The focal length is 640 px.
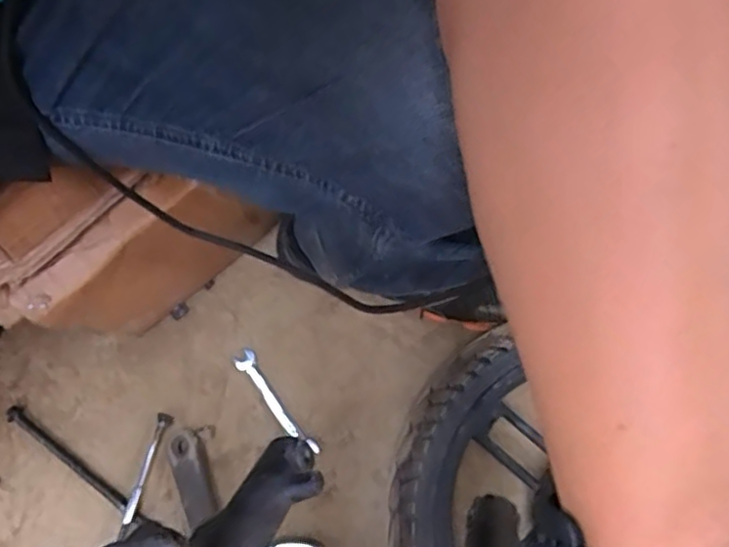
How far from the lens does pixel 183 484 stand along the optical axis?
0.621 meters

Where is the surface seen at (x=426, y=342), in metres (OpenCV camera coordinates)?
(0.064, 0.071, 0.666)

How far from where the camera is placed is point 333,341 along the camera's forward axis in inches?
26.50

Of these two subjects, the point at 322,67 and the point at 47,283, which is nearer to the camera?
the point at 322,67

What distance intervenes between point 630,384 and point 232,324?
556 millimetres

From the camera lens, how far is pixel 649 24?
0.451 feet

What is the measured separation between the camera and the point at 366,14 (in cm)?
22.7

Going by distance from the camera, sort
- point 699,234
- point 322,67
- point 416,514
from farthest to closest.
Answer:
1. point 416,514
2. point 322,67
3. point 699,234

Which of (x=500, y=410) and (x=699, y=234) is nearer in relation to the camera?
(x=699, y=234)

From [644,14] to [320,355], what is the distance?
563 millimetres

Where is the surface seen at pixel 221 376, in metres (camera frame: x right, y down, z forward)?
(-0.147, 0.106, 0.660)

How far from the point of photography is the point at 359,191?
0.881 ft

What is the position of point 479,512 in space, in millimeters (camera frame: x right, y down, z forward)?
(73, 152, 409)

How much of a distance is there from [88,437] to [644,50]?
0.643 m

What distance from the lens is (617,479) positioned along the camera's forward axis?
0.159m

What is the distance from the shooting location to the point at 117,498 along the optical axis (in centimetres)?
62.4

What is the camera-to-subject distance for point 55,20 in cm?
32.1

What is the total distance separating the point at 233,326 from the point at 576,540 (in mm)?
538

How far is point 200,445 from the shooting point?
63.8 cm

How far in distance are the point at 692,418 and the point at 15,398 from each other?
660mm

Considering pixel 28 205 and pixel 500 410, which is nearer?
pixel 28 205

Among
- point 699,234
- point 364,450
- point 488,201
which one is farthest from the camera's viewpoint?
point 364,450

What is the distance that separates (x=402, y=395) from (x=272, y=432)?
0.137 meters
